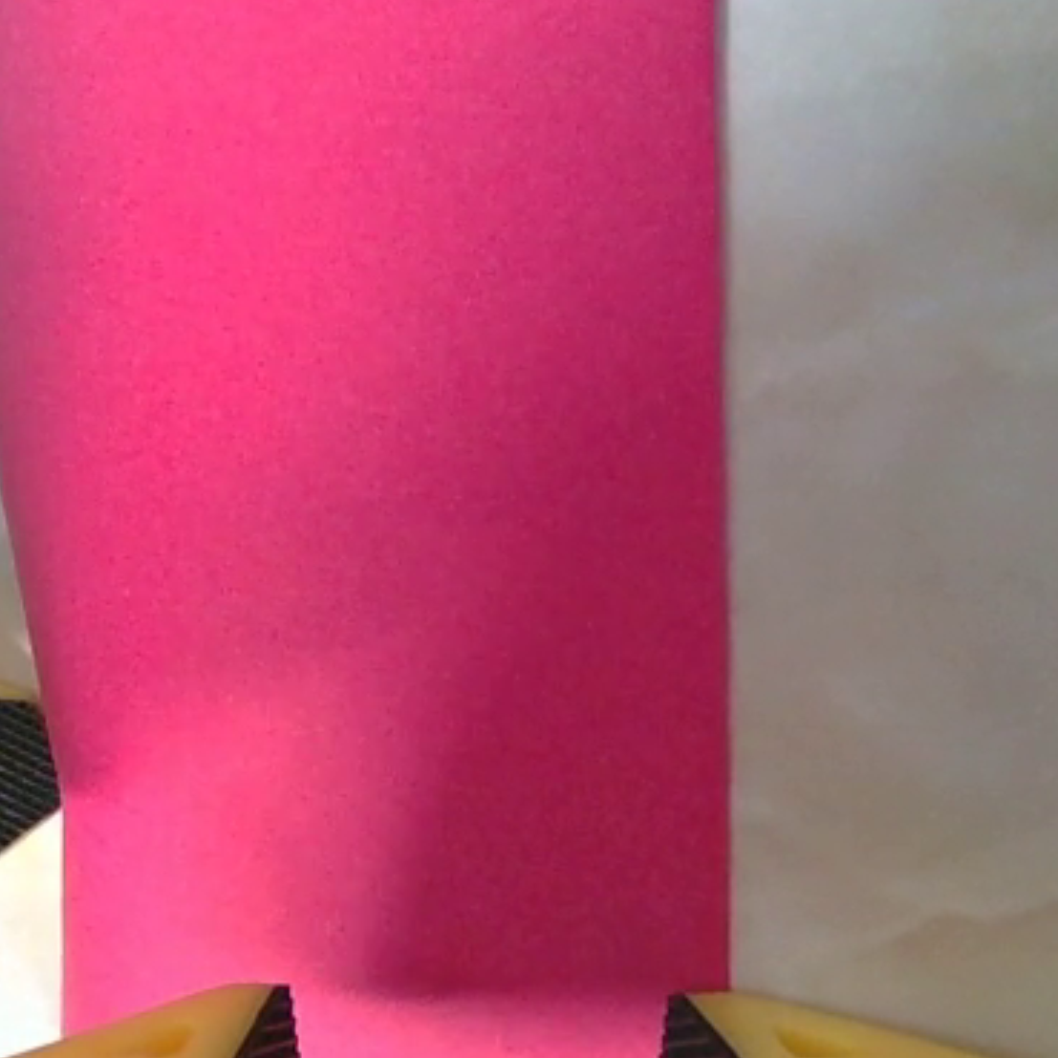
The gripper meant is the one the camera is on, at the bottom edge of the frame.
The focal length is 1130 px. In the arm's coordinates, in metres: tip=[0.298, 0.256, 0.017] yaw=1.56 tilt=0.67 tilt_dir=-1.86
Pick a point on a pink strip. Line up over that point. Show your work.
Pink strip: at (334, 199)
Going straight down, the gripper lands at: (545, 992)
Gap right in the picture ≈ -0.022 m
Gap up in the picture ≈ 0.067 m
Picture right, in the arm's axes = (cos(yaw), sin(yaw)) = (cos(1.56), sin(1.56)) = (0.011, 1.000)
Picture up, in the arm's axes = (-sin(yaw), cos(yaw)) = (-1.000, 0.011)
Move = gap right * picture right + gap up * picture up = -0.022 * (0.011, 1.000) + 0.067 * (-1.000, 0.011) = (-0.067, -0.021) m
Goal = tip + move = (0.298, 0.256) + (-0.067, -0.021) = (0.231, 0.235) m
Length of the move = sqrt((-0.067)^2 + (-0.021)^2) = 0.070 m
Already lined up (within 0.02 m)? 0.070 >= 0.02, so no
